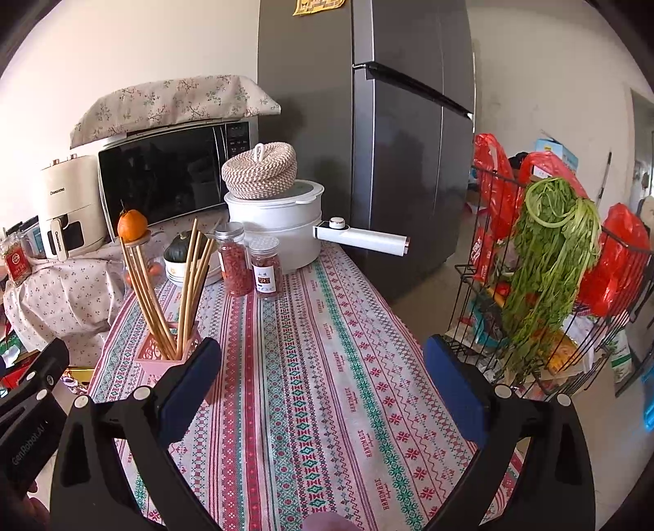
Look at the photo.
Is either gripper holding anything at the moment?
No, the gripper jaws in the foreground look open and empty.
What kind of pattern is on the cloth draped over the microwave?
small floral print
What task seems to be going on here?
possibly sorting chopsticks or tidying the table
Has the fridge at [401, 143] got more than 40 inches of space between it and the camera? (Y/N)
N.
